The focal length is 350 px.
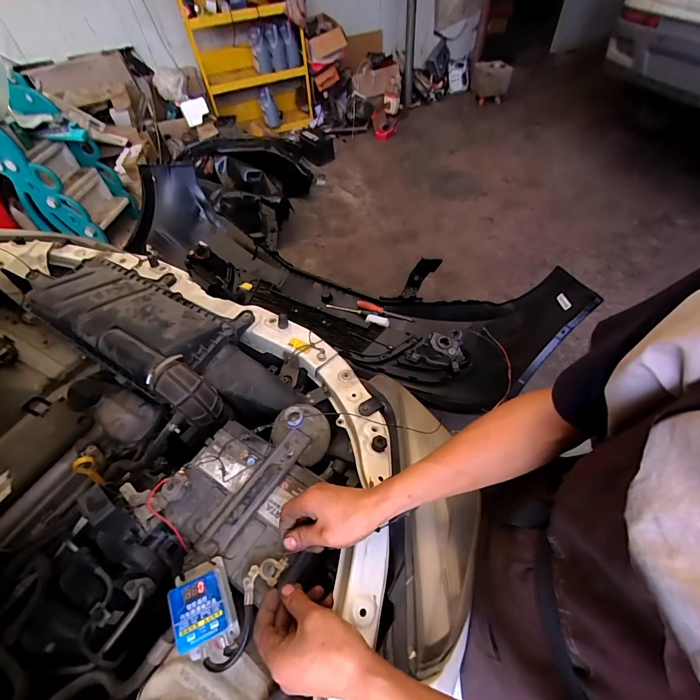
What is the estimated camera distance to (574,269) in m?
1.99

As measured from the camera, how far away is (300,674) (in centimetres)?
31.9

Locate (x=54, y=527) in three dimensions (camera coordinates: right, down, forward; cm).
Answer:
(-50.0, 30.0, 58.9)

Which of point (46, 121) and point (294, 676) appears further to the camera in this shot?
point (46, 121)

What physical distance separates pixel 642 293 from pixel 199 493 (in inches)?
89.91

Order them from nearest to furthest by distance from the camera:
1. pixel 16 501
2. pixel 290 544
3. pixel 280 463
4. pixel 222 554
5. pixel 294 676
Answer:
pixel 294 676
pixel 290 544
pixel 222 554
pixel 280 463
pixel 16 501

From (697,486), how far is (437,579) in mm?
306

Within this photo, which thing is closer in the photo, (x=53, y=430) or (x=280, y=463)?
(x=280, y=463)

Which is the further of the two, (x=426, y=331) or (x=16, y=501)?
(x=426, y=331)

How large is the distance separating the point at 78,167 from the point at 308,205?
1.45 m

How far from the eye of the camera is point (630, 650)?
0.22 m

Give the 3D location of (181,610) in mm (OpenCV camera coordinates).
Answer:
(-192, 298, 398)

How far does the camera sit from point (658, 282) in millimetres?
1875

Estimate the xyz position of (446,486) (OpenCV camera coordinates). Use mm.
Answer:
(111, 158, 402)

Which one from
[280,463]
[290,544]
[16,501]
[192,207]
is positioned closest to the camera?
[290,544]

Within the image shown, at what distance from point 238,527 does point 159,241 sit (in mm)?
1576

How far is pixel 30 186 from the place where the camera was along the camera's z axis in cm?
200.2

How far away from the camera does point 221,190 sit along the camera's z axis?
217.7cm

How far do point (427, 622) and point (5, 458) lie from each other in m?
0.77

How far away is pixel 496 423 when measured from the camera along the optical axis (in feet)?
1.30

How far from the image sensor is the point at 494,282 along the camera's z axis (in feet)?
6.45

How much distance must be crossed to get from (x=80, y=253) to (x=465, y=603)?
119.8 cm

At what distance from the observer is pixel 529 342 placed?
3.582ft
